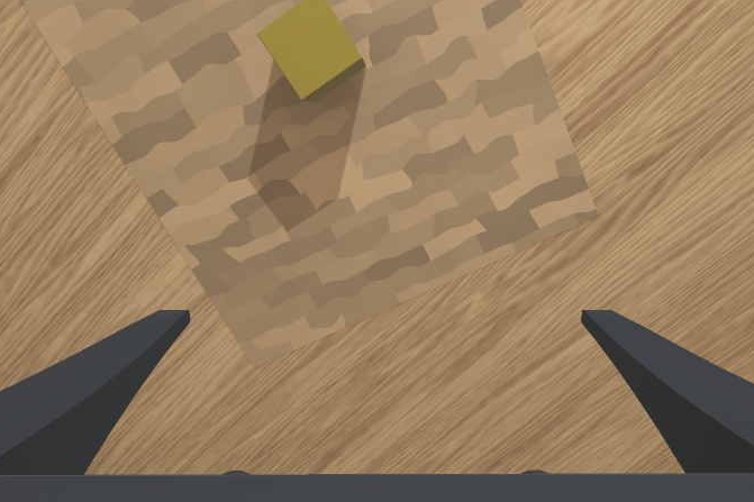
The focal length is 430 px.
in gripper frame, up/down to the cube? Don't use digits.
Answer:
up eighty-four millimetres
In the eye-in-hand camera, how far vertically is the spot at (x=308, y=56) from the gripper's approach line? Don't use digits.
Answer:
up seventy-nine millimetres
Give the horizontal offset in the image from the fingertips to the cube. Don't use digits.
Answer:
left forty-two millimetres
